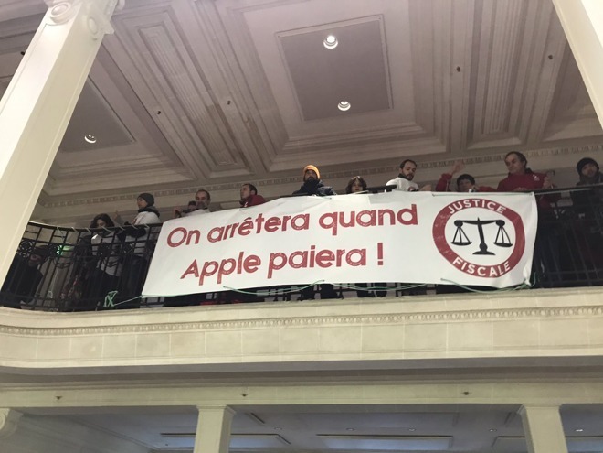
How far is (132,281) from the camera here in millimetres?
5707

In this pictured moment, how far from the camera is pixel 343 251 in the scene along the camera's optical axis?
465 centimetres

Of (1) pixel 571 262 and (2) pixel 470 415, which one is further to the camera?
(2) pixel 470 415

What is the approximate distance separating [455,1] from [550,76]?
1811 millimetres

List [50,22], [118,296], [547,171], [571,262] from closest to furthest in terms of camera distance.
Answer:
[50,22]
[571,262]
[118,296]
[547,171]

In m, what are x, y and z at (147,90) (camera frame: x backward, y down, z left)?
(-7.02, -1.96, 2.22)

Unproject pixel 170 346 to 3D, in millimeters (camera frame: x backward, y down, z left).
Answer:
(-4883, 1200, 1314)

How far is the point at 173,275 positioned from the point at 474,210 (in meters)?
3.10

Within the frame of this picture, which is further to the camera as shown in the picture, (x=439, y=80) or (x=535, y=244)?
(x=439, y=80)

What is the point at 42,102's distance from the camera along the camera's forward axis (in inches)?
135

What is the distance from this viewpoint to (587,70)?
273 centimetres

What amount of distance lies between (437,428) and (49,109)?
6308 millimetres

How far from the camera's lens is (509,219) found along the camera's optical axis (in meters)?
4.50

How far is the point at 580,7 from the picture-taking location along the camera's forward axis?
9.07 feet

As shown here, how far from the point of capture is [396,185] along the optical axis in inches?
215

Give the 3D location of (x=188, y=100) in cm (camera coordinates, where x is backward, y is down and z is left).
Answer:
(-713, -185, 165)

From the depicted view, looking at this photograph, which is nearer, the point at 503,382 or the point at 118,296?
the point at 503,382

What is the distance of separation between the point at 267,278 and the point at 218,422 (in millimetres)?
1807

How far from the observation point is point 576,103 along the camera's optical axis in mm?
7012

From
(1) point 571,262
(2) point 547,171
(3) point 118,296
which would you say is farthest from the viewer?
(2) point 547,171

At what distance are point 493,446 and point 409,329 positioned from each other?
172 inches

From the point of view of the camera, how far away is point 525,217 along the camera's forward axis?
4488 millimetres

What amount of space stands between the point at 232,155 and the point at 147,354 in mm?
4172
